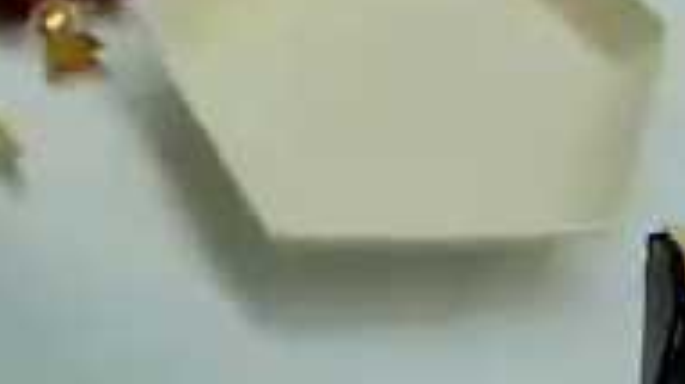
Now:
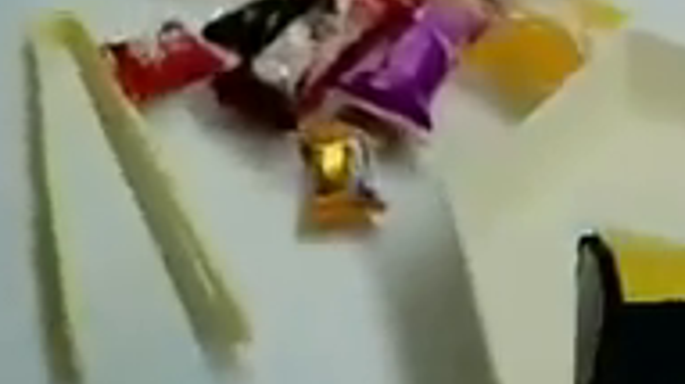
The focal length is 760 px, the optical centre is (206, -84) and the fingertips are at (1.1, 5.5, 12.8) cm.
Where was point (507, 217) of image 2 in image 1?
[197, 31]
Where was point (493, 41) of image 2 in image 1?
out of view
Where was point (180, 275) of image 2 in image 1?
out of view
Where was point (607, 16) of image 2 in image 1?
out of view
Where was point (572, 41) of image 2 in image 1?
out of view
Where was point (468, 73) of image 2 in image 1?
out of view
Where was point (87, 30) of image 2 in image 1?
out of view
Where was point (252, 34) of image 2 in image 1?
out of view
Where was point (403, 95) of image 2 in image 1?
out of view
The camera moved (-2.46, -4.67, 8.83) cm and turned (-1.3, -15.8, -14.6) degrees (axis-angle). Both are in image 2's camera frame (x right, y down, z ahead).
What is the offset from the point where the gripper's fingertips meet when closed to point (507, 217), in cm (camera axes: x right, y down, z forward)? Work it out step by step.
Same point in image 1: (197, 31)
Lens distortion: too large to triangulate
Depth by eye ≈ 21.7 cm
Right of the camera ≈ 9.7 cm
Down from the camera ≈ 9.7 cm
Offset = (right, down, depth) − fingertips = (9.7, 9.7, 21.7) − (1.1, 5.5, 12.8) = (8.6, 4.2, 8.9) cm
Between the fingers? no
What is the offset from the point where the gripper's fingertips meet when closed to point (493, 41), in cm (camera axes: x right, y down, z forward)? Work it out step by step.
Same point in image 1: out of view, so can't triangulate
Depth by eye ≈ 27.8 cm
Right of the camera ≈ 11.2 cm
Down from the camera ≈ 4.8 cm
Offset = (right, down, depth) − fingertips = (11.2, 4.8, 27.8) − (1.1, 5.5, 12.8) = (10.1, -0.7, 15.0) cm
Between the fingers? no
